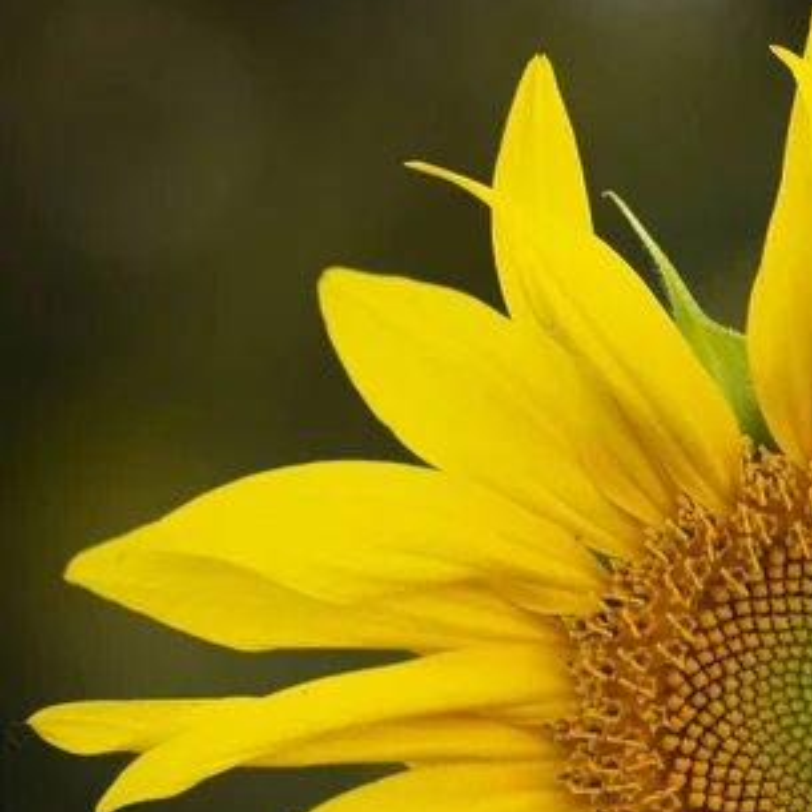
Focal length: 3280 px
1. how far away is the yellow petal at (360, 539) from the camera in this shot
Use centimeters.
Close to 29.9 cm.
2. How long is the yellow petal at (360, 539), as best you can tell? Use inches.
1.9 in or so.
